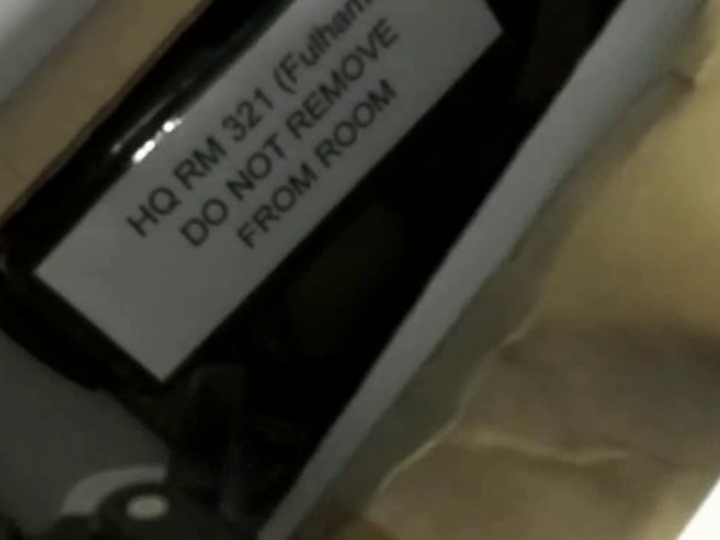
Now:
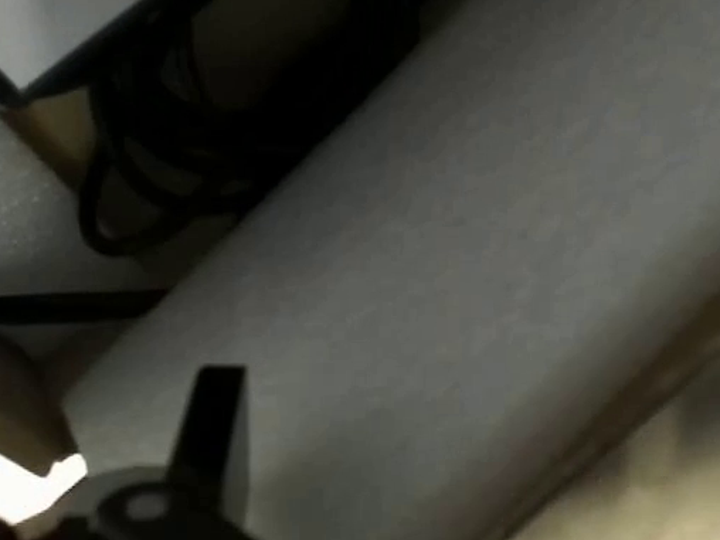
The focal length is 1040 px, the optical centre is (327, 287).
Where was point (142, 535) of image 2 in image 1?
on the gripper
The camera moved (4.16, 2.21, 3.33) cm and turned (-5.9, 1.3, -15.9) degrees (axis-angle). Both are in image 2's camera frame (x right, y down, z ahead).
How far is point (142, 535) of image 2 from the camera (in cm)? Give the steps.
In image 1: it moves with the camera, so can't triangulate
Estimated depth ≈ 10.9 cm
